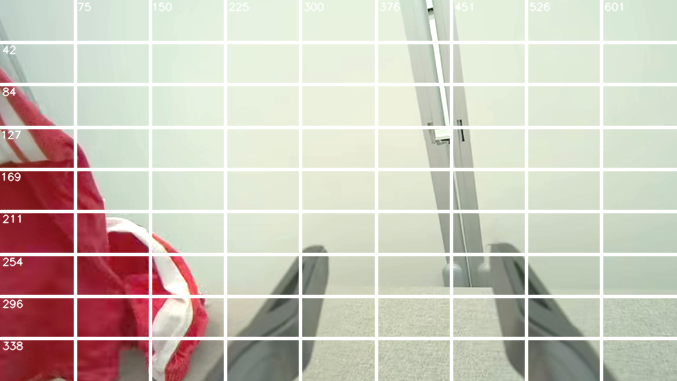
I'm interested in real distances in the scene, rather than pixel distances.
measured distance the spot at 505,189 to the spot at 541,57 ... 204 mm
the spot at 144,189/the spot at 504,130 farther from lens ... the spot at 144,189
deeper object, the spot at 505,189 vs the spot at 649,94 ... the spot at 505,189
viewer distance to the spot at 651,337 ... 273 mm
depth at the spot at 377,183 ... 748 mm
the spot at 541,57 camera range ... 558 mm
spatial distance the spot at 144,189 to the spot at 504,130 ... 859 mm
